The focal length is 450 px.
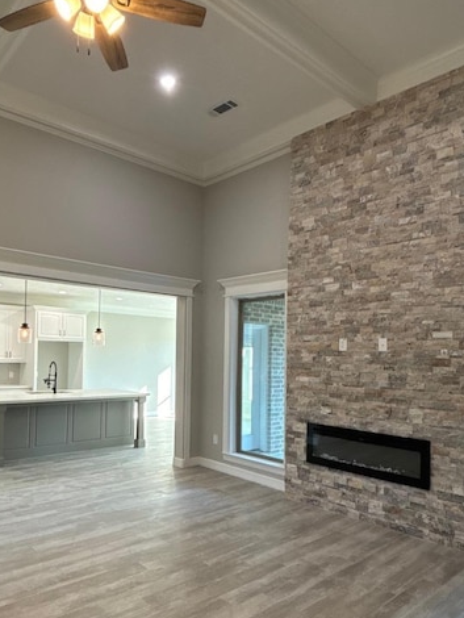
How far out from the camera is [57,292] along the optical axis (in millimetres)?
9730

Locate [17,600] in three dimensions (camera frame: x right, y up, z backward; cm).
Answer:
(-132, -179, -254)

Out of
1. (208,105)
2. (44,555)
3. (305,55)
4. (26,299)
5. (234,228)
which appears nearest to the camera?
(44,555)

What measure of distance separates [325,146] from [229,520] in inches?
154

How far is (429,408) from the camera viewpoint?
158 inches

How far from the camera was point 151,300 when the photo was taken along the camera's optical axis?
35.4ft

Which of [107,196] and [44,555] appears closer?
[44,555]

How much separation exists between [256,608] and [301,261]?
3450mm

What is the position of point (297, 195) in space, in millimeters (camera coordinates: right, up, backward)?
(698, 1225, -5215)

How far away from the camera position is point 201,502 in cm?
454

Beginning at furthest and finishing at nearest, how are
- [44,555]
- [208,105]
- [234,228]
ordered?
[234,228], [208,105], [44,555]

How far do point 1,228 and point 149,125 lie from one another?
206cm

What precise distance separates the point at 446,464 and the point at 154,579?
2545mm

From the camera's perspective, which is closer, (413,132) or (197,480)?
(413,132)

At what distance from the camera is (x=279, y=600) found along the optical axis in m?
2.70

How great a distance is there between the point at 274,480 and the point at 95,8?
15.3 ft

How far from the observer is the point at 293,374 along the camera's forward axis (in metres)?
5.04

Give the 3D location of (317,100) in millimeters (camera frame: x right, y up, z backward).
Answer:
(851, 2114, -4967)

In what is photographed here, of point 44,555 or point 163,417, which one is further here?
point 163,417

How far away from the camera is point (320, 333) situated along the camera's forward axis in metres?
4.85

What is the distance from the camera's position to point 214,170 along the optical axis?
6.28 metres

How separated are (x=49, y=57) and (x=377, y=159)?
10.4ft

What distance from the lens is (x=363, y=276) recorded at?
4.57m
